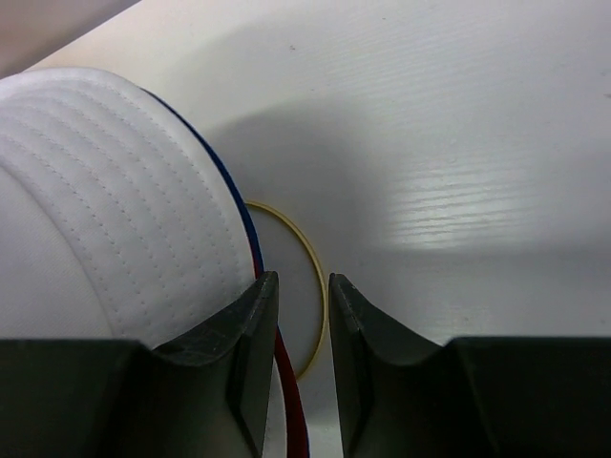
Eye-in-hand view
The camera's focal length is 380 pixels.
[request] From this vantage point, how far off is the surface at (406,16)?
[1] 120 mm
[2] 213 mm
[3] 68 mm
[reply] [2] 213 mm
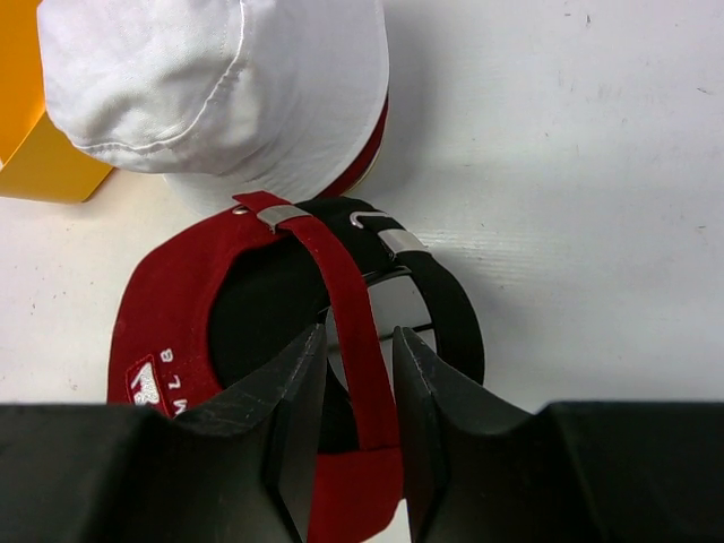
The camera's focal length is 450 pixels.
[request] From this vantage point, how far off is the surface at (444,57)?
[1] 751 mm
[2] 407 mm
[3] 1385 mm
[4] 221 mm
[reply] [2] 407 mm
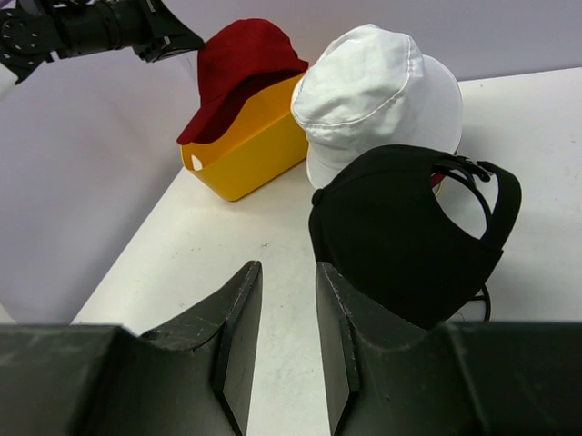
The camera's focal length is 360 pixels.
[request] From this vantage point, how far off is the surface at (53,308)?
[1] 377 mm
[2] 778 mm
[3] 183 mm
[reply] [2] 778 mm
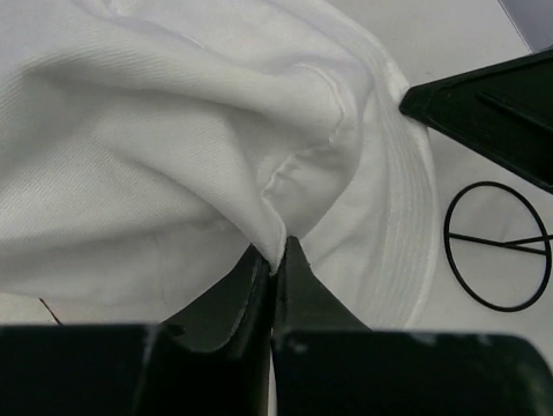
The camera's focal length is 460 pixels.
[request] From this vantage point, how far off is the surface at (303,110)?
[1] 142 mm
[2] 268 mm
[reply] [1] 142 mm
